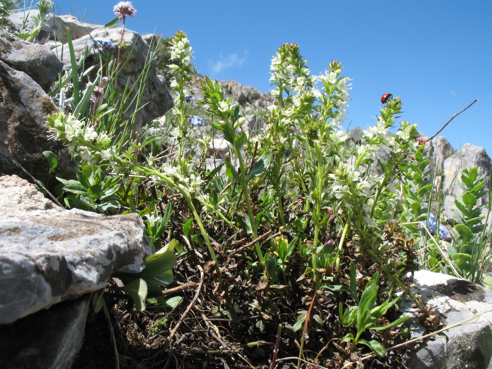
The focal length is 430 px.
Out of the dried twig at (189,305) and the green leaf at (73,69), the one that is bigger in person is the green leaf.
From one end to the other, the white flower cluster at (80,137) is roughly 48 millimetres.
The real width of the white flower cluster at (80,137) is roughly 21 millimetres.
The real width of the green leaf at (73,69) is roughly 7 millimetres.
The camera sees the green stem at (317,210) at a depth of 272 millimetres.
